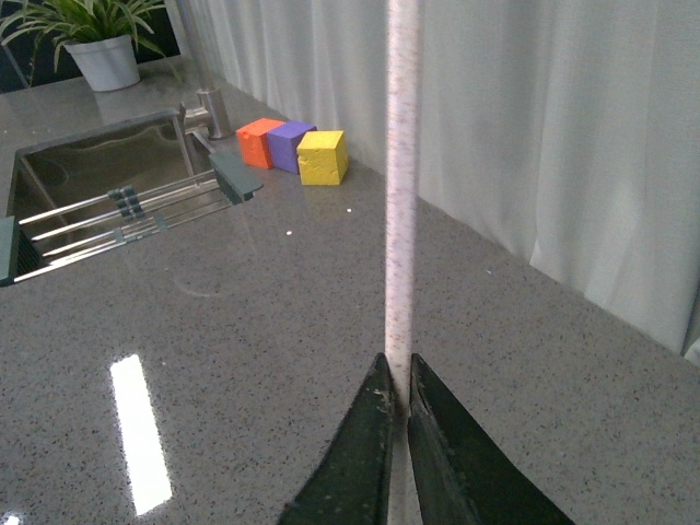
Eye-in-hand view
the depth at pixel x=326, y=325?
A: 42.3cm
B: 29.3cm
C: 20.2cm
D: 61.3cm
A
Is pixel x=84, y=337 nearer the camera than pixel x=193, y=198, or is it the reverse?
A: pixel x=193, y=198
B: pixel x=84, y=337
B
Need the camera-distance difference: pixel x=127, y=82 minus pixel x=596, y=103.
A: 43.9cm
B: 83.8cm
B
Range to pixel x=476, y=233?
A: 24.3cm
B: 52.2cm
C: 112.4cm
D: 241.8cm
B
Depth estimate for pixel x=338, y=126, please.
A: 71.7cm
B: 139.1cm
A
how far between pixel x=326, y=325 and pixel x=476, y=233
A: 10.7cm
B: 96.4cm
C: 22.2cm
D: 46.3cm
C
